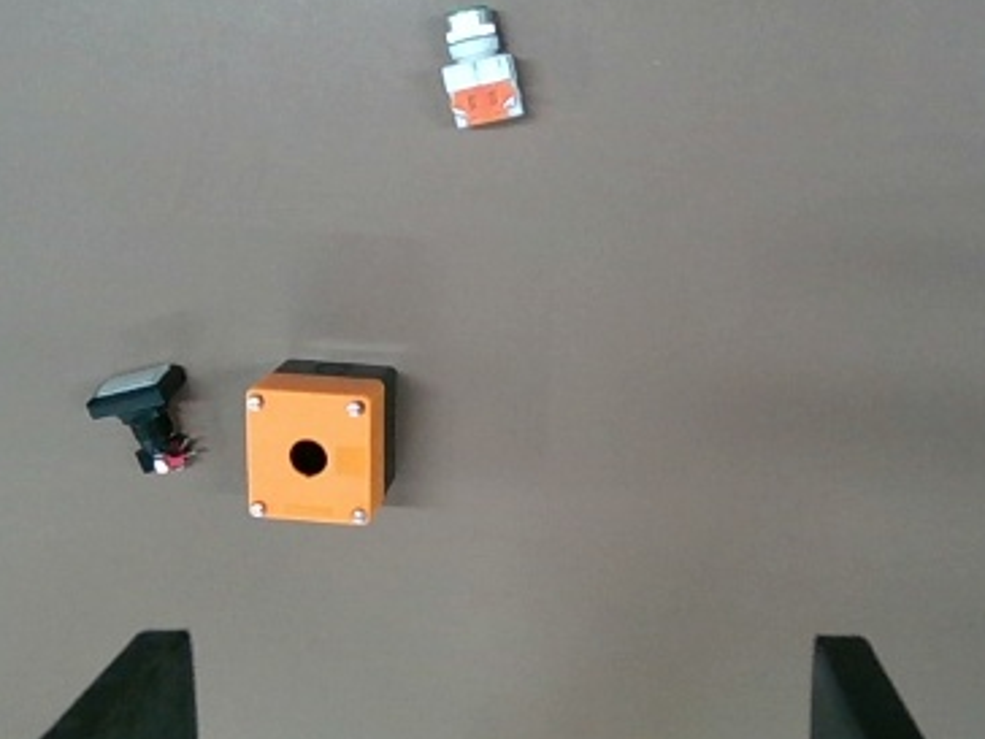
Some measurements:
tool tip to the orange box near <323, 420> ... 440 millimetres
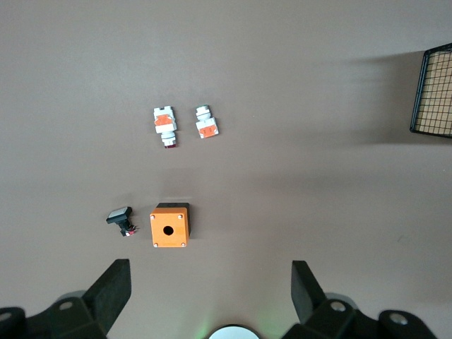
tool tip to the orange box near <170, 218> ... 416 millimetres
